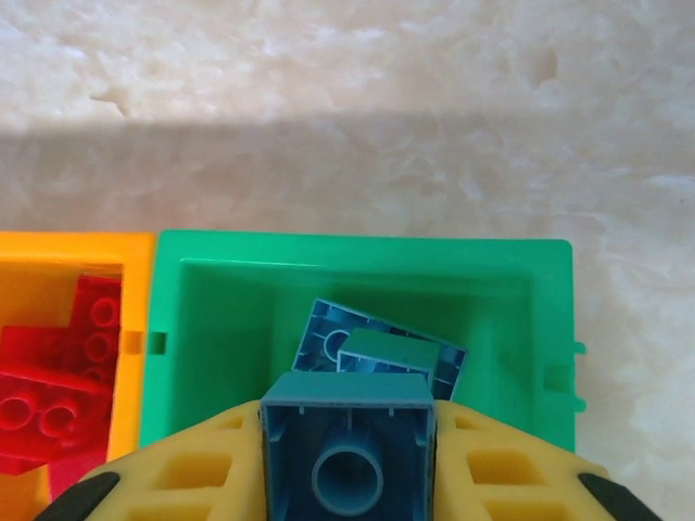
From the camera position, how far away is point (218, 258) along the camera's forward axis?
127 mm

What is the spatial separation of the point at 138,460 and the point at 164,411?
64 millimetres

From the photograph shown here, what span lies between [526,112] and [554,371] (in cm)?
13.1

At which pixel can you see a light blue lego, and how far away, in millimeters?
(348, 445), 74 millimeters

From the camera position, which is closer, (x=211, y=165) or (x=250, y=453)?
(x=250, y=453)

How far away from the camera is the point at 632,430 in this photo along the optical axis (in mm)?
169

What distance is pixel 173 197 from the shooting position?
22.3 cm

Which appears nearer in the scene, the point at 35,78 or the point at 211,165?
the point at 211,165

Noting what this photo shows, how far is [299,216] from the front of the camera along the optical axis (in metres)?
0.208

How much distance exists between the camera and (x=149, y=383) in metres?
0.127

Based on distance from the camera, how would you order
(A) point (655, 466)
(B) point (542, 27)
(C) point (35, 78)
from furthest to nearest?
1. (C) point (35, 78)
2. (B) point (542, 27)
3. (A) point (655, 466)

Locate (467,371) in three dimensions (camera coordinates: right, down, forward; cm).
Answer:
(5.1, 4.5, 18.0)

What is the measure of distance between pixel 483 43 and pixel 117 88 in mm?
198

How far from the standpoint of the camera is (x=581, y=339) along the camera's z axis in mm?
176

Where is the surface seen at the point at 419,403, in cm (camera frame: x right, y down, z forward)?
(1.3, 2.4, 7.5)

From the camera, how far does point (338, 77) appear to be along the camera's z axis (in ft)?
0.695

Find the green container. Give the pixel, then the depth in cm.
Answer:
(358, 248), 11.9 cm

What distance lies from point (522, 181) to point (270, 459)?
6.46 inches

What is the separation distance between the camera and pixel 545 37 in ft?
0.635
